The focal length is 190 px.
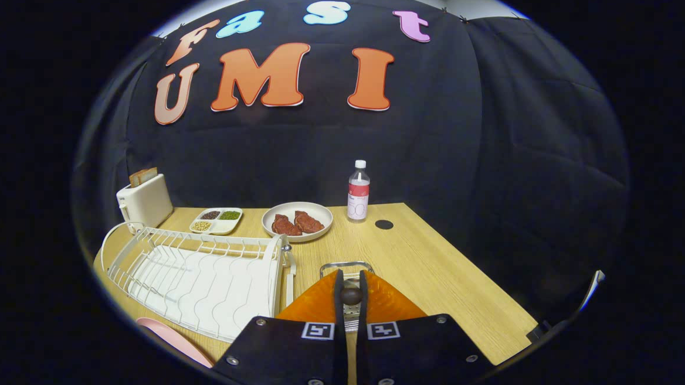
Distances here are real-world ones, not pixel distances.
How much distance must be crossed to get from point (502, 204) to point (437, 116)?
0.476m

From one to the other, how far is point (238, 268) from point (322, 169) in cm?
46.0

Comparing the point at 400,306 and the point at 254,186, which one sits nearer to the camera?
the point at 400,306

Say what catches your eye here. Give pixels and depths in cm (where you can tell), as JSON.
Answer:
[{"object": "white dish rack", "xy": [203, 273], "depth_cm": 26.8}, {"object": "pink plate", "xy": [174, 338]}, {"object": "grater", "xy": [351, 295]}, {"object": "water bottle", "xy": [358, 191]}, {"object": "table", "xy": [438, 268], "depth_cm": 31.9}, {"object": "toaster", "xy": [143, 200]}]

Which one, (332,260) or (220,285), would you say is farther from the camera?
(332,260)

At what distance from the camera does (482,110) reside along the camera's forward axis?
573 mm

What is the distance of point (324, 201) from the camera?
705mm

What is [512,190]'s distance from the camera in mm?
514

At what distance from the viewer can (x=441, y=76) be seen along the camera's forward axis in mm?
563

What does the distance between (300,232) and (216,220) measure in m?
0.265

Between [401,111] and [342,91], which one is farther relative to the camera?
[401,111]

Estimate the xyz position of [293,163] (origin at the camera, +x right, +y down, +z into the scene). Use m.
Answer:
(-0.168, -0.113, 0.637)

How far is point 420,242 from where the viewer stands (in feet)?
1.383

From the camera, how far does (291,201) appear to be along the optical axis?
2.243 ft

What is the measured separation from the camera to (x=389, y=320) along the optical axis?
0.073 metres

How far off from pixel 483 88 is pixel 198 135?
1.158m

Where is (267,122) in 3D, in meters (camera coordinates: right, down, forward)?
(-0.252, -0.268, 0.566)

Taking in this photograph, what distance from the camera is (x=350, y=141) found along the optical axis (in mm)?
639
